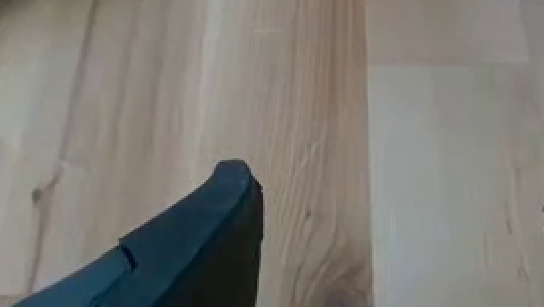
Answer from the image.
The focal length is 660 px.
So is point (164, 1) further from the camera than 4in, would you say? yes
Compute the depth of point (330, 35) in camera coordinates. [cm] 17.7cm
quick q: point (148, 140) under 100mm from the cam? no
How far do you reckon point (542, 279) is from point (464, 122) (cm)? 4.2cm
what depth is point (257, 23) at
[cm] 18.1cm
